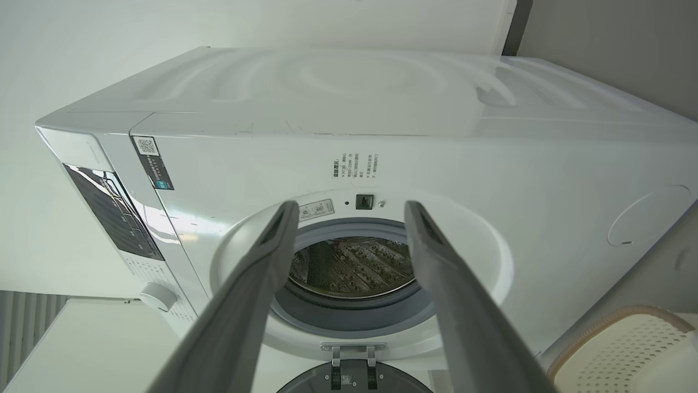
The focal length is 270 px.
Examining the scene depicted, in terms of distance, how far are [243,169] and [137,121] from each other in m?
0.120

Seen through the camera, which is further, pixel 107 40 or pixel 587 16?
pixel 107 40

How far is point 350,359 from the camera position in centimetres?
57.6

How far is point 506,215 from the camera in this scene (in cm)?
33.3

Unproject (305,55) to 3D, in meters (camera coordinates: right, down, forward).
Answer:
(-0.092, -0.302, 0.592)

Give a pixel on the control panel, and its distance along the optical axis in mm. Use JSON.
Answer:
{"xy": [112, 210], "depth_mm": 330}

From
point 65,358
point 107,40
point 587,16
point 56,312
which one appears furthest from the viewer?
point 56,312

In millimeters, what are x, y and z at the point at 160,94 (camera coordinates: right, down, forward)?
(-238, -125, 338)

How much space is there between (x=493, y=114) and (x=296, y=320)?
1.575 feet

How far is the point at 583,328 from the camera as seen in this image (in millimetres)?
519

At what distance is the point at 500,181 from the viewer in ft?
0.991

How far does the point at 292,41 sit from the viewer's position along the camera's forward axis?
719mm

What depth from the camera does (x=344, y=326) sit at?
56.2 cm

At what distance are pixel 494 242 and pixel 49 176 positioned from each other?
52.85 inches

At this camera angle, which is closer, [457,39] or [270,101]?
[270,101]

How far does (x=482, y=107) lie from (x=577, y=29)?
18.01 inches

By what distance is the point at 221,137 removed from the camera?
264 millimetres

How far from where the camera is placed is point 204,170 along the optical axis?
0.938ft
